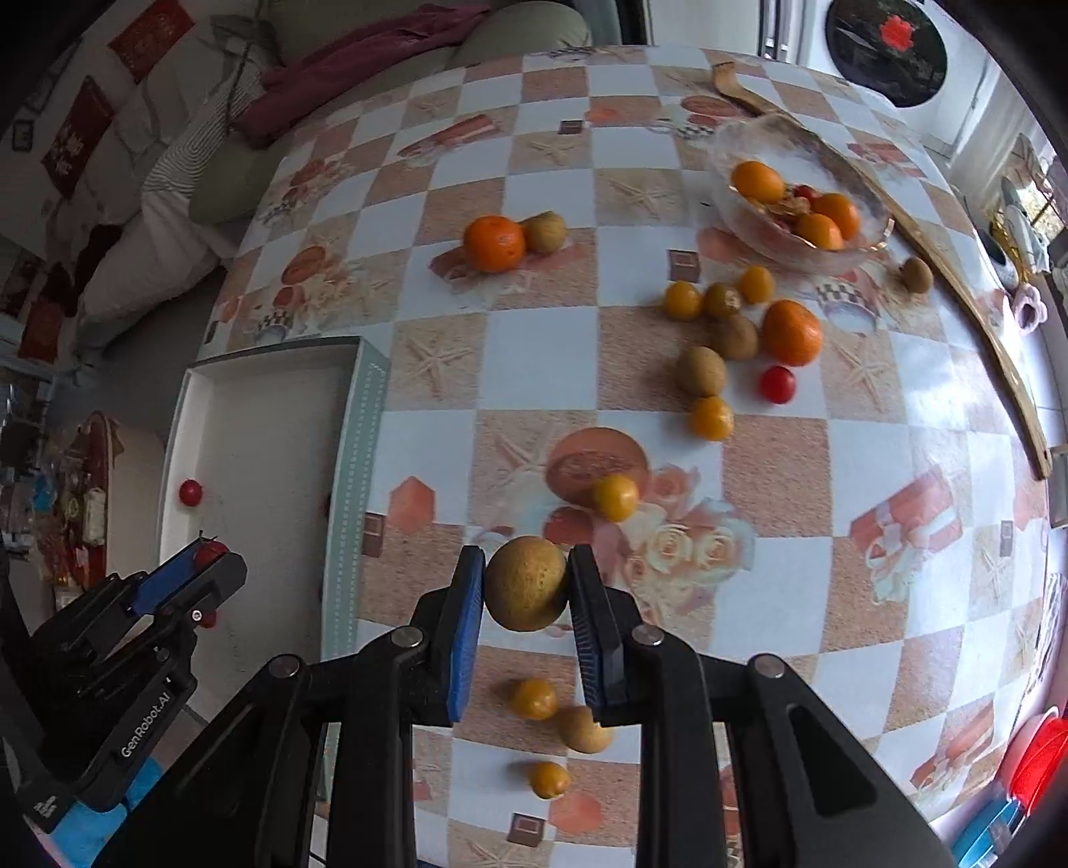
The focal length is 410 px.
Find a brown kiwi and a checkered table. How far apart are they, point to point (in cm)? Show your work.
Brown kiwi: pixel (526, 583), depth ≈ 10.2 cm
Checkered table: pixel (534, 360), depth ≈ 22.6 cm
Difference in the image plane ≈ 8.6 cm
Depth difference = 22.6 − 10.2 = 12.4 cm
Distance = √(difference in the image plane² + depth difference²) = √(8.6² + 12.4²) = 15.1 cm
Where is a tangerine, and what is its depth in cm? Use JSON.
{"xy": [792, 331], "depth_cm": 16.7}
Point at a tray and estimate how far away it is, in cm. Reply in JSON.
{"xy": [266, 414], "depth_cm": 26.5}
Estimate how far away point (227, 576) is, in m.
0.148
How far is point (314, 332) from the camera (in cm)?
27.3
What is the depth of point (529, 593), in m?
0.101
